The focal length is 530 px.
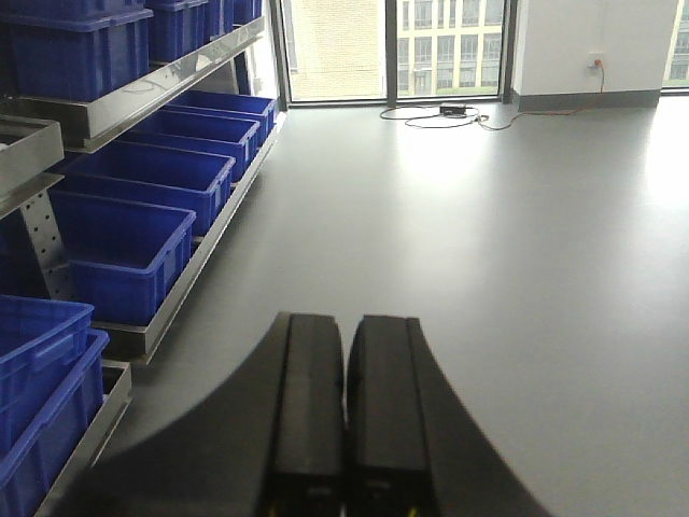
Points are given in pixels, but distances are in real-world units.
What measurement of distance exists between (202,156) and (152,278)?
0.758 m

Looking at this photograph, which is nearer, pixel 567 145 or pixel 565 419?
pixel 565 419

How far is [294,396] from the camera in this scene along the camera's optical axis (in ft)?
0.313

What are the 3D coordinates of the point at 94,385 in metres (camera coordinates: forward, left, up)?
(1.001, 0.441, -0.279)

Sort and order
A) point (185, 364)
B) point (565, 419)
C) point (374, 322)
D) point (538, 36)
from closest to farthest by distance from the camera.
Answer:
point (374, 322) < point (565, 419) < point (185, 364) < point (538, 36)

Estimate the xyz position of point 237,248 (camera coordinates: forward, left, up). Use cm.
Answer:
(208.5, 36.6, -5.0)

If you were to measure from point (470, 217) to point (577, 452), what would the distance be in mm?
1187

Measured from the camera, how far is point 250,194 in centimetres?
257.0

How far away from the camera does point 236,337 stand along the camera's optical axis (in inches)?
62.38

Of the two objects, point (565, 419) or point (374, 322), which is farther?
point (565, 419)

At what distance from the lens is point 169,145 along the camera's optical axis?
6.805ft

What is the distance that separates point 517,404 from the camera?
1298mm

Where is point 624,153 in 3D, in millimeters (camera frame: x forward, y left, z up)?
(2771, -1516, 423)

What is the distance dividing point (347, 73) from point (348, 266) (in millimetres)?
2317

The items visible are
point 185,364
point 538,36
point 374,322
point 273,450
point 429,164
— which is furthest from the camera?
point 538,36

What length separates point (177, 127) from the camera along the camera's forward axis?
2.334 meters

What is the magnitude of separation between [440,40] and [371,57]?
1.592 feet

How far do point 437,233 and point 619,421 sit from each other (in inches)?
39.42

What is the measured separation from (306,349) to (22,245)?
1124 mm

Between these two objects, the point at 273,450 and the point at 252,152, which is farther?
the point at 252,152

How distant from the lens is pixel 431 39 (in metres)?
3.708

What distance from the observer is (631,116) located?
331.1cm

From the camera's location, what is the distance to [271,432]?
0.084m
